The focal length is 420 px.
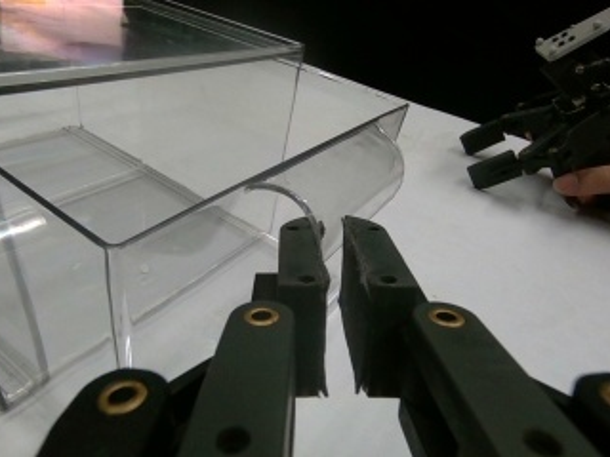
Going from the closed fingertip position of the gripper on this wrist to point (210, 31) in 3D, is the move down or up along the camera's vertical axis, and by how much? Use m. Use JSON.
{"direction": "up", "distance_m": 0.111}

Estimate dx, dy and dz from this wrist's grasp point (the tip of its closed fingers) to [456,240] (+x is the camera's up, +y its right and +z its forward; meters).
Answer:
(-0.001, 0.104, 0.190)

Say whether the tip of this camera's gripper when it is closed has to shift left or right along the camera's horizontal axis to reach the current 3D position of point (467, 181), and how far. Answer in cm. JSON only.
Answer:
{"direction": "right", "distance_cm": 14.7}

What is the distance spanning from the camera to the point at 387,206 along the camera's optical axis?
327 millimetres

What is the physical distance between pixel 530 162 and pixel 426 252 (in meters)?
0.14

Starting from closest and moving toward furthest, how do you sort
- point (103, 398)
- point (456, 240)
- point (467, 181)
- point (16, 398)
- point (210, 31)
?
point (103, 398) < point (16, 398) < point (210, 31) < point (456, 240) < point (467, 181)

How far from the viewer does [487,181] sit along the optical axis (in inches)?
14.51

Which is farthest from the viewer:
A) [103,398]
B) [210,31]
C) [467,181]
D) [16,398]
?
[467,181]

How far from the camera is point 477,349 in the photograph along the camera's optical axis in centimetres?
6.4

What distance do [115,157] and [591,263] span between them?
1.199ft

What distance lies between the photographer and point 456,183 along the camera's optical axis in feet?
1.26

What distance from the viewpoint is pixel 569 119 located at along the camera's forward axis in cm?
35.1

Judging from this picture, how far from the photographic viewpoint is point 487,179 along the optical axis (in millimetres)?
368

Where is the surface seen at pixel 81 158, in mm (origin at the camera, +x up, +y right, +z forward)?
(51, -164, 295)

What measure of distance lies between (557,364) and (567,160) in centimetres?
18.0

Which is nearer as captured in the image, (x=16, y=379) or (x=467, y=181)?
(x=16, y=379)

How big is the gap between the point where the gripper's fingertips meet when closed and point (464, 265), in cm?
19.6

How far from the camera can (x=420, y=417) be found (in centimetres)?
7.1

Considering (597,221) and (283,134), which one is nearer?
(283,134)

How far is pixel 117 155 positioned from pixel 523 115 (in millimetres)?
372

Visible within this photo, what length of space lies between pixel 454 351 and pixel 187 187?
253mm

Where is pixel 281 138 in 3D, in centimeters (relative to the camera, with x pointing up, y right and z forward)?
(4.8, -1.3, 22.1)

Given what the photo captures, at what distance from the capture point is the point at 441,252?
0.944 ft

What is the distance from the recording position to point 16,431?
145 millimetres

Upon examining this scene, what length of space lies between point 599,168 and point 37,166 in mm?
428

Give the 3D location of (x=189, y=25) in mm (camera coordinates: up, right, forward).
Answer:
(111, -63, 222)

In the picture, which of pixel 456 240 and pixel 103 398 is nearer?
pixel 103 398
